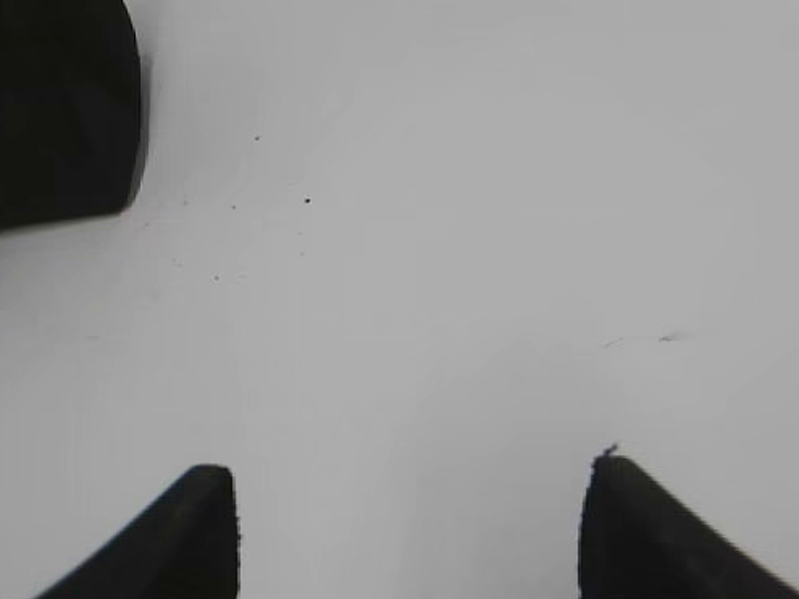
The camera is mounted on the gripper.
[request] Which direction and how far sideways to align the fingertips with the bag @ (13, 115)? (in cm)
[reply] left 19.5
[request] Approach-axis distance from fingertips to the bag @ (13, 115), please. (in cm) Digits only.
[reply] 32.4
